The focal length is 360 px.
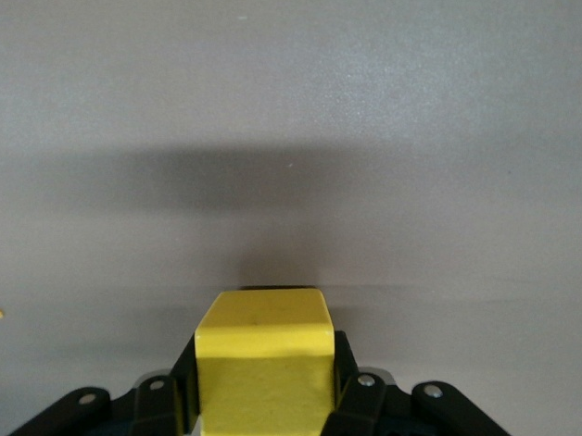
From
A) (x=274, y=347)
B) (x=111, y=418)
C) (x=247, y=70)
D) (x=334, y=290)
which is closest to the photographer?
(x=111, y=418)

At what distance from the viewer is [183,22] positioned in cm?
14.9

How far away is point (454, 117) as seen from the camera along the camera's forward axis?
0.150 meters

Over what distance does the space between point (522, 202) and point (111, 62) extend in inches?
7.50

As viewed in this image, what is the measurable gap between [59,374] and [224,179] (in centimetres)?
14.7

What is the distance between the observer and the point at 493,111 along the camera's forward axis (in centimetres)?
14.9

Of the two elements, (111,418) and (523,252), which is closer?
(111,418)

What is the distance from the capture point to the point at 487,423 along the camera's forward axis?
9.2 centimetres

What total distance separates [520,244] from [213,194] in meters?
0.142

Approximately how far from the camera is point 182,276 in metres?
0.178

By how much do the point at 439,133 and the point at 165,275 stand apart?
0.473ft

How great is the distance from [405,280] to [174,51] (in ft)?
0.479

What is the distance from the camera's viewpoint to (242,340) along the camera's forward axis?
12.8cm

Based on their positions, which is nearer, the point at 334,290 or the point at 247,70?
the point at 247,70

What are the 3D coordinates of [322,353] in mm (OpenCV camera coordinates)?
(11, 48, 128)

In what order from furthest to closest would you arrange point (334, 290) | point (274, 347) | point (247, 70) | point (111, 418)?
point (334, 290) > point (247, 70) > point (274, 347) > point (111, 418)

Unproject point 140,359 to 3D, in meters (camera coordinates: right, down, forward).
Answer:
(-0.081, 0.076, 0.192)

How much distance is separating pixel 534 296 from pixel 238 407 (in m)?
0.142

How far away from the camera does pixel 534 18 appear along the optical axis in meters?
0.139

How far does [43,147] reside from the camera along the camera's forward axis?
167 millimetres

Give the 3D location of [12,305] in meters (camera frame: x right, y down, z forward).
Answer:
(-0.148, 0.046, 0.189)

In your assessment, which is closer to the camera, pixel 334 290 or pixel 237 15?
pixel 237 15

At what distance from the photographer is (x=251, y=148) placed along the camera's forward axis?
0.160 meters
